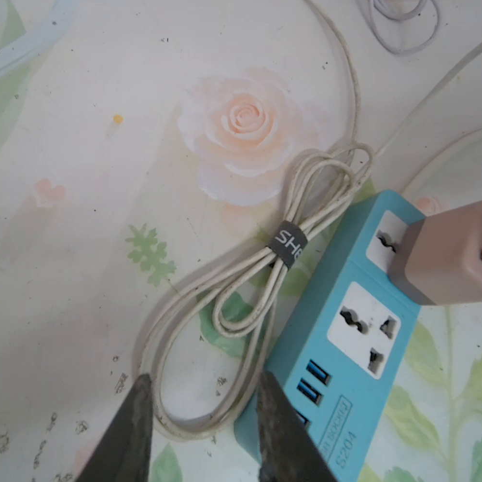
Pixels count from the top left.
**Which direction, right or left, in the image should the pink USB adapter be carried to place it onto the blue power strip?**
Left

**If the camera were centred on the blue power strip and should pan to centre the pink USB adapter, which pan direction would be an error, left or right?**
Left

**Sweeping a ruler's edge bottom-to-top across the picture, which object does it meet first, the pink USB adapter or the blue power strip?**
The blue power strip

